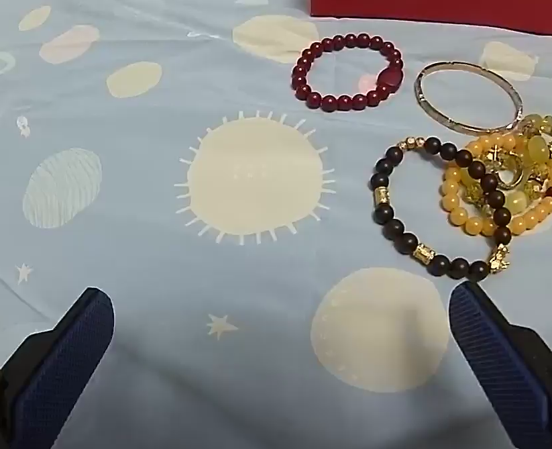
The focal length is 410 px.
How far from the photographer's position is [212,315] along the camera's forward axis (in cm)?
14.9

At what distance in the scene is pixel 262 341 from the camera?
5.64 inches

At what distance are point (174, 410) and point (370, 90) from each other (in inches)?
6.89

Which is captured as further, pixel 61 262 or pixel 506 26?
pixel 506 26

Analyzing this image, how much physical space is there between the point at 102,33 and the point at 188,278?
0.652ft

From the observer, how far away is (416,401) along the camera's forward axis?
12.7 centimetres

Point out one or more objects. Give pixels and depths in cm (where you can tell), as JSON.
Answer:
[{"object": "blue planet-print sheet", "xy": [157, 105], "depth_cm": 20.7}, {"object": "dark red bead bracelet", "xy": [347, 70]}, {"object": "thin metal bangle", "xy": [467, 96]}]

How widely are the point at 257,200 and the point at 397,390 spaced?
0.310 ft

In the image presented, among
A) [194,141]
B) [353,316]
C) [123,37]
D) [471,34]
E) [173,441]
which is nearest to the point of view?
[173,441]

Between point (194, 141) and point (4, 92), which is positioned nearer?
point (194, 141)

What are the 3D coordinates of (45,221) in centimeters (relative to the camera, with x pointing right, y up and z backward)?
(-10.9, -0.2, -17.4)

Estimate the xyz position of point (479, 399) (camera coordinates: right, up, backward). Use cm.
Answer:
(7.0, -6.4, -12.4)

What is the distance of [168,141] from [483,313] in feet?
0.520

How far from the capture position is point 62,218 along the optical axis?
17.5cm

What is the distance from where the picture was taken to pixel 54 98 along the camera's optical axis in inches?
8.60

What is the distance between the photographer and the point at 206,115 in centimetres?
20.1

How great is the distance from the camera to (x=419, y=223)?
0.163 m

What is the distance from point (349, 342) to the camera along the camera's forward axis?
0.141 m
